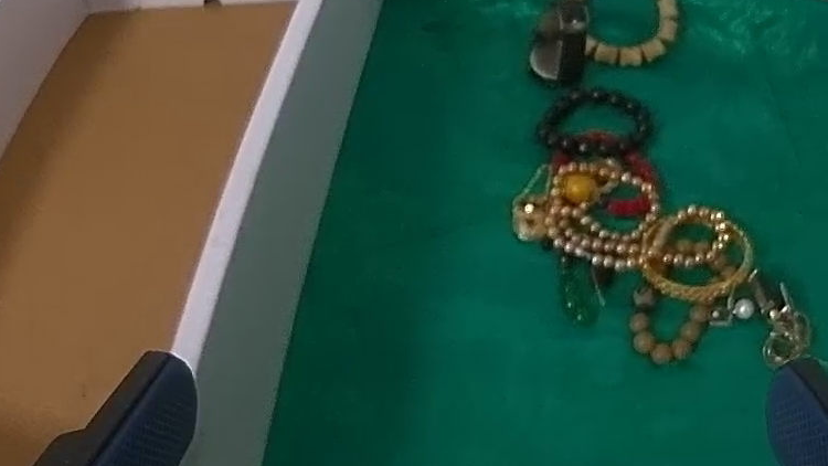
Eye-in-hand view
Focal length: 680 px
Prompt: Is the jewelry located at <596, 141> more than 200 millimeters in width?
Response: No.

